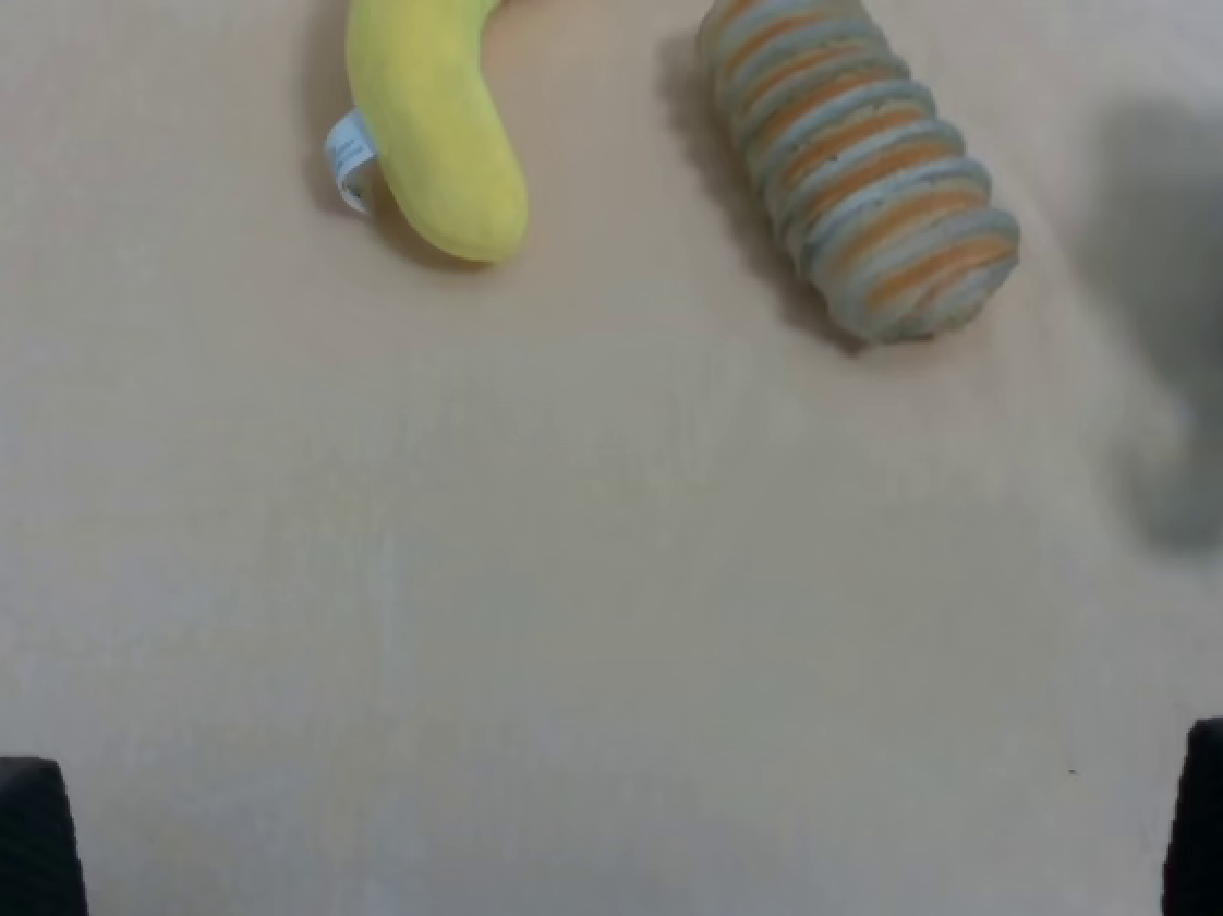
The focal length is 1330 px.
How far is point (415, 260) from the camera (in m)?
0.442
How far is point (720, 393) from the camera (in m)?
0.417
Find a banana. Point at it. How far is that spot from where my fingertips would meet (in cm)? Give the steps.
Where the fingertips would meet: at (627, 835), depth: about 12.0 cm
Banana: at (452, 173), depth: about 41.4 cm
Forward = object depth - fingertip depth = 41.4 - 12.0 = 29.4 cm
Right of the fingertips: about -4.5 cm
Down from the fingertips: about -13.8 cm
Straight-line distance = sqrt(forward^2 + right^2 + down^2) = sqrt(29.4^2 + (-4.5)^2 + (-13.8)^2) = 32.8 cm
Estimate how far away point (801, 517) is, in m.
0.396
